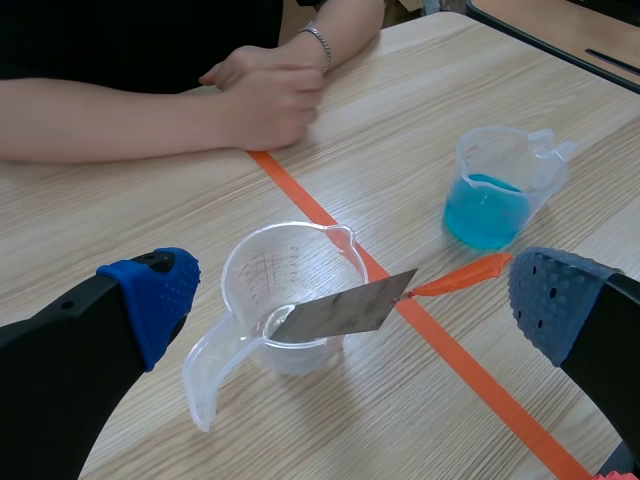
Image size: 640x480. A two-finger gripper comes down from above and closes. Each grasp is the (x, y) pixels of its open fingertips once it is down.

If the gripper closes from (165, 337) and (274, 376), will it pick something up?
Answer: No

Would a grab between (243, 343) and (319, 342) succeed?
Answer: No

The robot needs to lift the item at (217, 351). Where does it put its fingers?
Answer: [[274, 373], [277, 312]]

